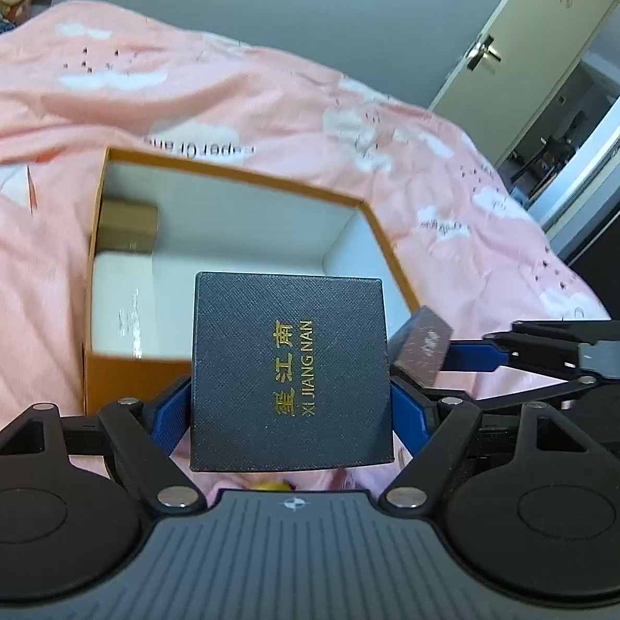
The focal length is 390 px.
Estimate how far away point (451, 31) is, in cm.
168.1
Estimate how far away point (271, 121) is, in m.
0.601
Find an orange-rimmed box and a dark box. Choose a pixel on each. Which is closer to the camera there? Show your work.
Orange-rimmed box: at (223, 218), depth ~ 41.2 cm
Dark box: at (290, 385), depth ~ 12.5 cm
Comparison: 12.5 < 41.2
Closer to the camera: dark box
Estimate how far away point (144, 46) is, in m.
0.673
